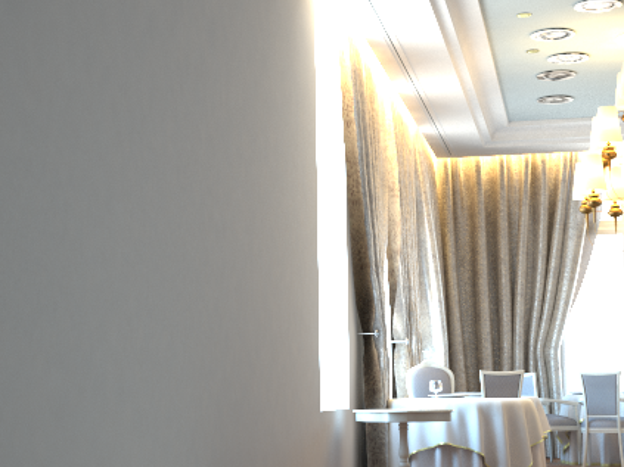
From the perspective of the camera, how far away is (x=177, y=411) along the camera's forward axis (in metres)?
6.47

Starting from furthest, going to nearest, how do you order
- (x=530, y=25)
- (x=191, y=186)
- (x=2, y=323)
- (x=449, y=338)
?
(x=449, y=338) → (x=530, y=25) → (x=191, y=186) → (x=2, y=323)

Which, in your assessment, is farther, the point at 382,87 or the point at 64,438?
the point at 382,87

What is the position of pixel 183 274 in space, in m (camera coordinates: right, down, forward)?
(-0.66, 0.21, 6.66)

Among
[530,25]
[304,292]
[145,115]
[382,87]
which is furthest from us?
[382,87]

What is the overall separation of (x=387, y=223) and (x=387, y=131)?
1255 mm

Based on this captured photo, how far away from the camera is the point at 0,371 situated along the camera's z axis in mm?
4450

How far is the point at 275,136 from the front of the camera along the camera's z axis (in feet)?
29.3

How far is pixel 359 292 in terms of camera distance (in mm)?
12003

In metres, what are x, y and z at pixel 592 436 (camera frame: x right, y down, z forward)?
(3.35, 2.44, 15.87)

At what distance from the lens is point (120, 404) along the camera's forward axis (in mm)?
5641

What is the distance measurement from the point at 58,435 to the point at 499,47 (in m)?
9.14

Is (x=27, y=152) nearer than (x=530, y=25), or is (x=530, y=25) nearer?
(x=27, y=152)

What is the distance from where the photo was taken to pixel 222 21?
7612 mm

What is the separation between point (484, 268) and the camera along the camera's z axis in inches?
699

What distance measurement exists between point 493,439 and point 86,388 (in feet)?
23.0

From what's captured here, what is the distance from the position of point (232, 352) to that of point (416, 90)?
6.90 metres

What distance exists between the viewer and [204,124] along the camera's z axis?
7.15 metres

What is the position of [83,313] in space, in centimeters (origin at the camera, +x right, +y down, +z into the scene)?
(-92, 32, 524)

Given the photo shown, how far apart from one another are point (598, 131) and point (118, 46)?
7655 millimetres

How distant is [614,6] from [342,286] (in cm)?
347

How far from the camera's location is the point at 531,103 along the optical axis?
1588cm

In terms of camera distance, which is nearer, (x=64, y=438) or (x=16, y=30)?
(x=16, y=30)
